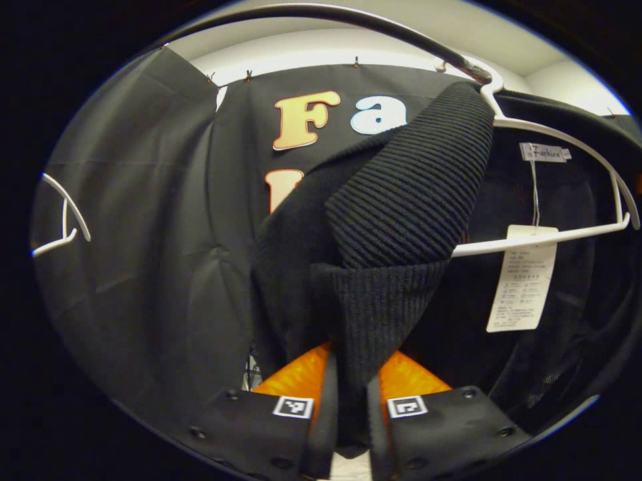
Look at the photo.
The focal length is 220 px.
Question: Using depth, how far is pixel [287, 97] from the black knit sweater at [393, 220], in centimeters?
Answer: approximately 98.2 cm

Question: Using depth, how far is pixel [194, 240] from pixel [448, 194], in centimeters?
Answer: approximately 87.0 cm

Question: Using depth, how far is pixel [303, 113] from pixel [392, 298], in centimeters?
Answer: approximately 88.6 cm

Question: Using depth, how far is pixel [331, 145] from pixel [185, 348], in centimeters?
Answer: approximately 104.3 cm

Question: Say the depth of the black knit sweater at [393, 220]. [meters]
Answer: approximately 0.082 m

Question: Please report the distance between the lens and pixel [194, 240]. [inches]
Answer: approximately 29.3 in

